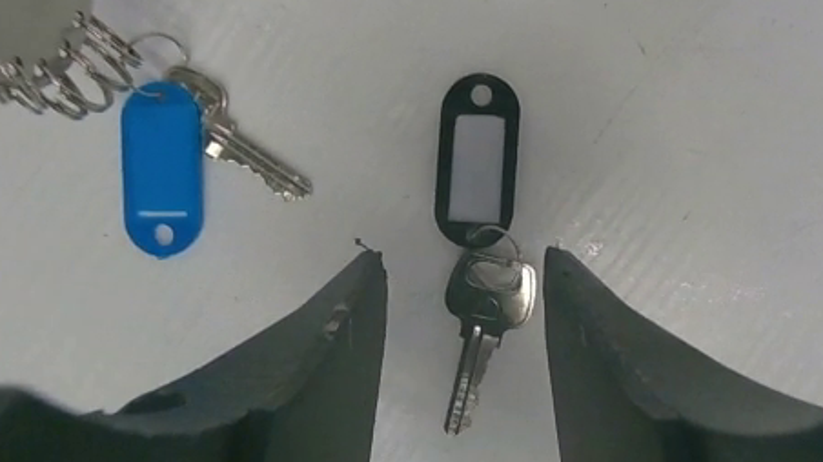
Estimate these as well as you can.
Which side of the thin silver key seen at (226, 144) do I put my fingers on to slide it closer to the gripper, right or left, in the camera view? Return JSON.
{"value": "left"}

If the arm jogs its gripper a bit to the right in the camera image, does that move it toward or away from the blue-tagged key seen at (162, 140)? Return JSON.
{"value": "away from"}

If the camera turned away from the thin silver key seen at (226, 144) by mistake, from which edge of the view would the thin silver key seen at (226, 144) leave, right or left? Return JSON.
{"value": "left"}

